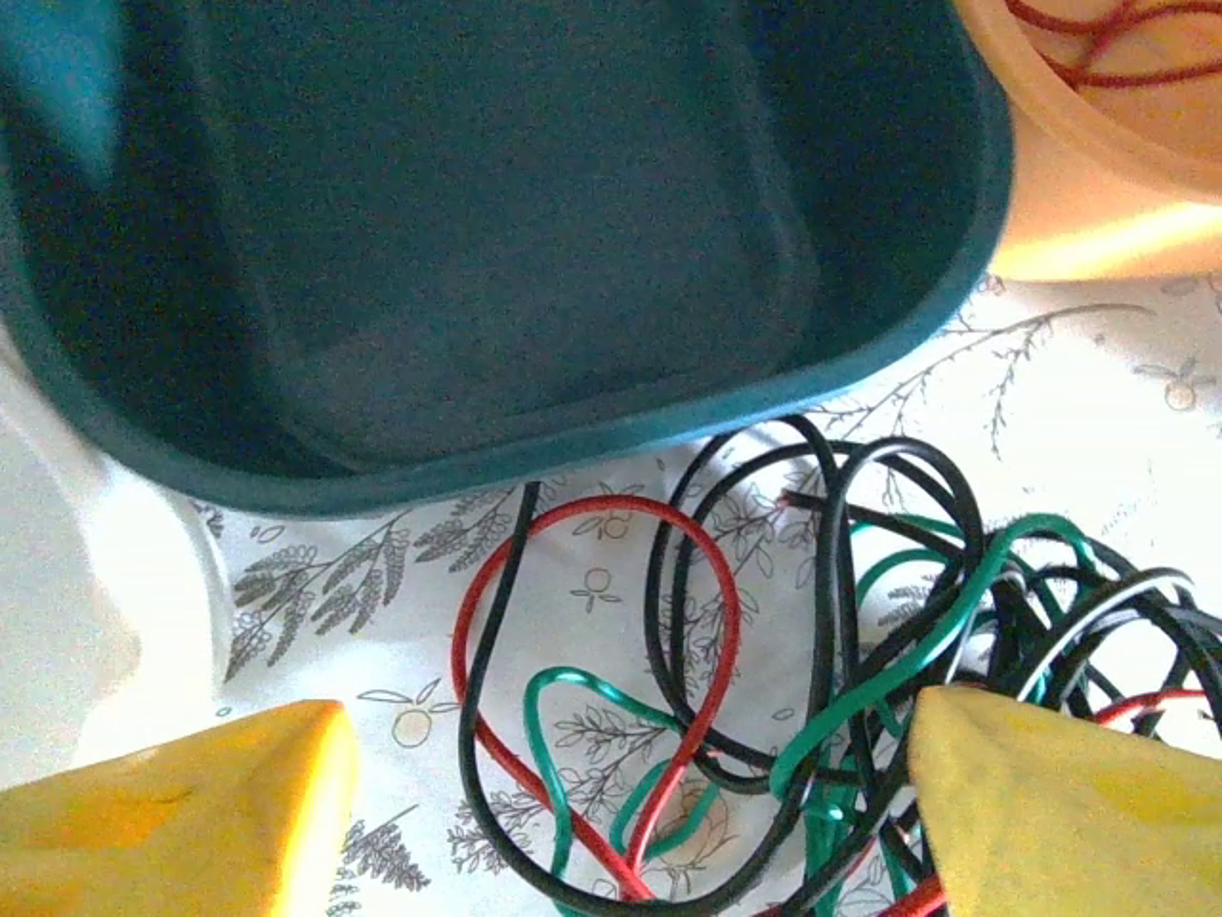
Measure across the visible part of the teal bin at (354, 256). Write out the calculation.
Real size ≈ 15.0 cm
Edges: (14, 257), (988, 257)
Size in pixels = 988 − 14 = 974 px
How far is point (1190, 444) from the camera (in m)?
0.190
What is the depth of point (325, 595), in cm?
16.7
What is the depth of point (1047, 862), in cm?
6.2
